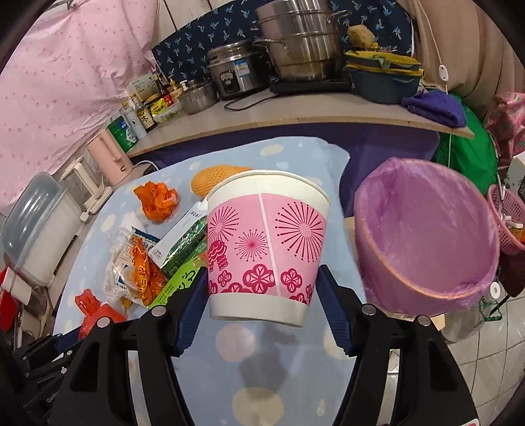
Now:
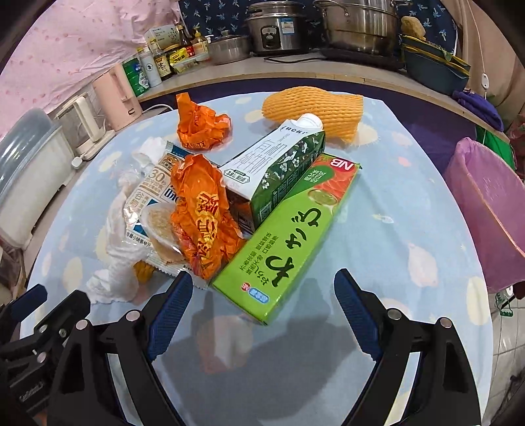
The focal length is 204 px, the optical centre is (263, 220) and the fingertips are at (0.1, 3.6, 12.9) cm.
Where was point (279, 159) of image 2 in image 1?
[177, 241]
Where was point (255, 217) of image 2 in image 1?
[167, 275]
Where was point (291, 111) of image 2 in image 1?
[202, 192]
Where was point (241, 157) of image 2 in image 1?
[163, 239]
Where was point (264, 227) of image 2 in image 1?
[170, 281]
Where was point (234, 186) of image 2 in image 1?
[155, 261]
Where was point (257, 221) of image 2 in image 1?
[169, 276]
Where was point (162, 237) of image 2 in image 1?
[131, 285]
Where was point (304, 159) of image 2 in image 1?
[196, 236]
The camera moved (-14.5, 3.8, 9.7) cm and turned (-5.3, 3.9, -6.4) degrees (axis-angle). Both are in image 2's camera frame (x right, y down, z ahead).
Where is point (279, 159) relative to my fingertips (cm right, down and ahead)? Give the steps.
Match in image 1: (177, 241)
Lens distortion: too large to triangulate
Depth by eye ≈ 15.0 cm
Right of the camera = (x − centre x) × depth ÷ focal length = (279 − 263) × 15.0 ÷ 204 = 1.2 cm
Down from the camera = (y − centre y) × depth ÷ focal length = (159 − 220) × 15.0 ÷ 204 = -4.5 cm
Offset = (right, down, depth) − fingertips = (1.2, -4.5, 15.0) − (0.1, 3.6, 12.9) = (1.1, -8.1, 2.1) cm
Between the fingers? no
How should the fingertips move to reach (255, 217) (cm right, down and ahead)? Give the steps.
Match in image 1: (167, 275)
Lens distortion: too large to triangulate
Depth by eye ≈ 14.2 cm
Right of the camera = (x − centre x) × depth ÷ focal length = (255 − 263) × 14.2 ÷ 204 = -0.6 cm
Down from the camera = (y − centre y) × depth ÷ focal length = (217 − 220) × 14.2 ÷ 204 = -0.2 cm
Offset = (right, down, depth) − fingertips = (-0.6, -0.2, 14.2) − (0.1, 3.6, 12.9) = (-0.7, -3.8, 1.3) cm
Between the fingers? no
